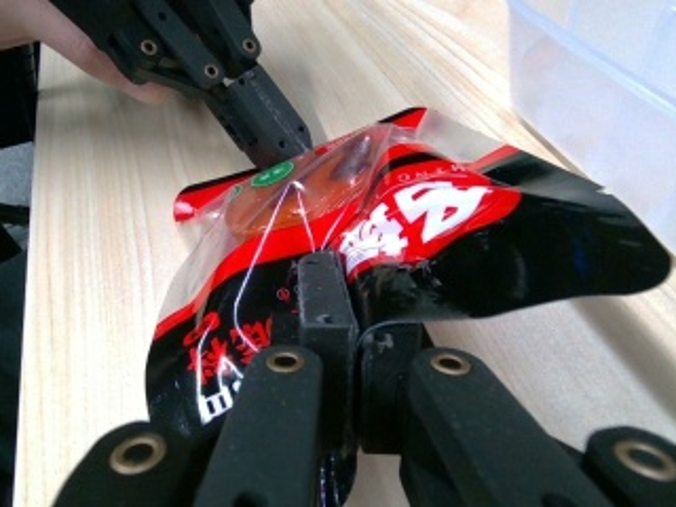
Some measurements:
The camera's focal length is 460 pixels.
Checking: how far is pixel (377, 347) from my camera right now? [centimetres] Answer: 8
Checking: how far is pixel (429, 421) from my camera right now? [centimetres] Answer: 6
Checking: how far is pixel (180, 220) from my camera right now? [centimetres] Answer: 19
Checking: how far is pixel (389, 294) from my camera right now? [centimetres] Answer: 9
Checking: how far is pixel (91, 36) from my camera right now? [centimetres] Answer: 15
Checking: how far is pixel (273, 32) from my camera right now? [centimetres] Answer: 26
